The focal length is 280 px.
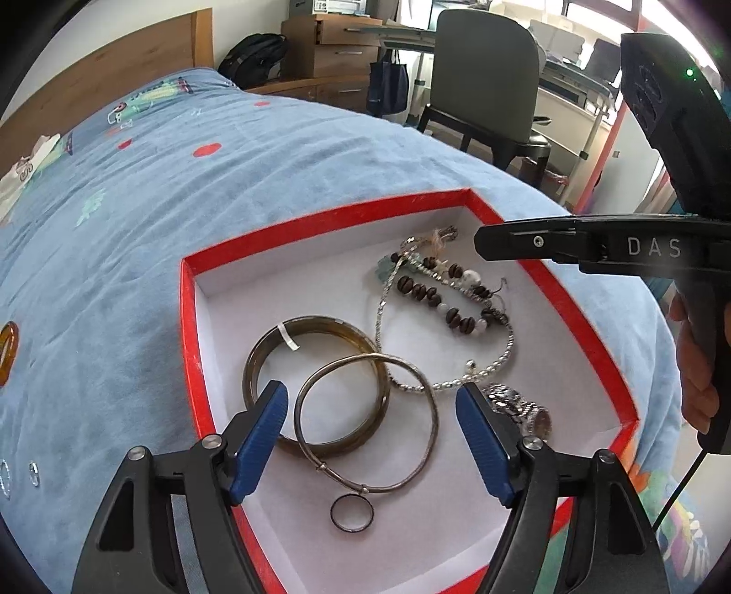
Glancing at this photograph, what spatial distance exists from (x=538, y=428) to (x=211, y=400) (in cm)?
17.0

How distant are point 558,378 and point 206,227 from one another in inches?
11.31

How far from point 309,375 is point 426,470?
0.077m

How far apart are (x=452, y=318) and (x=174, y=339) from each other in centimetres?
16.8

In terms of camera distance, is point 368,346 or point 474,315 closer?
point 368,346

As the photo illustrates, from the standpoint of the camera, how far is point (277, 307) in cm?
16.2

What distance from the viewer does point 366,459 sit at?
122 millimetres

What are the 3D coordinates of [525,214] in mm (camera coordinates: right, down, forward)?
(158, -98, 245)

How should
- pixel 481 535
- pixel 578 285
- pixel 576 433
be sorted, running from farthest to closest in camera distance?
pixel 578 285 → pixel 576 433 → pixel 481 535

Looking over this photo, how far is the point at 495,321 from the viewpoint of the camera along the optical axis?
170 millimetres

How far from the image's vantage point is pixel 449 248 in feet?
0.652

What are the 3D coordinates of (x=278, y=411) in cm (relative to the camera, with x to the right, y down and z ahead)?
(-3.5, 3.8, 9.6)

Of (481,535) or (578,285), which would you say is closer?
(481,535)

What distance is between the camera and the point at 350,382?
142 millimetres

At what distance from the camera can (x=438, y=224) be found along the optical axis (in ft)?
0.662

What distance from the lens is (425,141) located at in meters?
0.345

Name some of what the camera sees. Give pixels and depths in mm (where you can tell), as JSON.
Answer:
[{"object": "white floor", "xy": [256, 297], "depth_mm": 163}, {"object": "beaded bracelet", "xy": [453, 318]}, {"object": "thin metal bangle", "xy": [432, 411]}, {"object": "small dark ring", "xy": [352, 514]}, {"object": "wide brown bangle", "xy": [270, 347]}, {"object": "silver bead chain", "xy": [485, 373]}]

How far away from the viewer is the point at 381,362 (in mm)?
144
